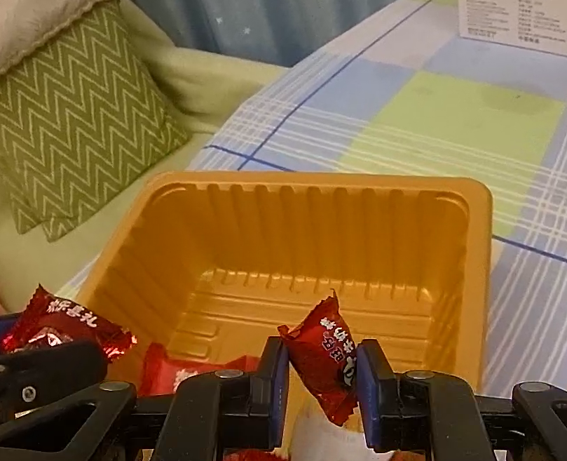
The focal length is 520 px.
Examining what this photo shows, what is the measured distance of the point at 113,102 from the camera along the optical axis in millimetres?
1002

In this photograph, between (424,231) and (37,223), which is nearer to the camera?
(424,231)

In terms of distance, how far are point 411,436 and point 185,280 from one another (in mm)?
269

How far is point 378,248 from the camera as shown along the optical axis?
30.5 cm

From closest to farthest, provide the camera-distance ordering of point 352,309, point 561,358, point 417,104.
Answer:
1. point 561,358
2. point 352,309
3. point 417,104

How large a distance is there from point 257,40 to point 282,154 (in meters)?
0.765

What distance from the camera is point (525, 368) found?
25.5 cm

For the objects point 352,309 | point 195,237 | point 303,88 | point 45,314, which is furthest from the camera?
point 303,88

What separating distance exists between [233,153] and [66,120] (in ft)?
2.124

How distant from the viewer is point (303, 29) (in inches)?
39.33

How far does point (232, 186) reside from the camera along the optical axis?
1.043ft

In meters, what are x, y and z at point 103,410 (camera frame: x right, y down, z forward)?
(-0.031, 0.031, 0.083)

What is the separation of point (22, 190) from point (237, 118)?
2.285 ft

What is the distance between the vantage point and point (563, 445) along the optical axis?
65mm

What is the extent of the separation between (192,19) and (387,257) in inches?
43.13

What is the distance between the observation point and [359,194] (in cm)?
29.1

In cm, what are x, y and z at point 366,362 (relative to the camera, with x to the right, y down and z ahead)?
(1.9, 3.0, 11.6)

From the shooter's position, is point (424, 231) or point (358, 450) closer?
point (358, 450)

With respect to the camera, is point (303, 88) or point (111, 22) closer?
point (303, 88)

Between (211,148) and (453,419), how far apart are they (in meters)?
0.415

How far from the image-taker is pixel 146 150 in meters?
1.058

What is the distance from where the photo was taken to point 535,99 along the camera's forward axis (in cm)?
41.4

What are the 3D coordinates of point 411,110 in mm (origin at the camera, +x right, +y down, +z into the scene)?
(110, -104, 438)
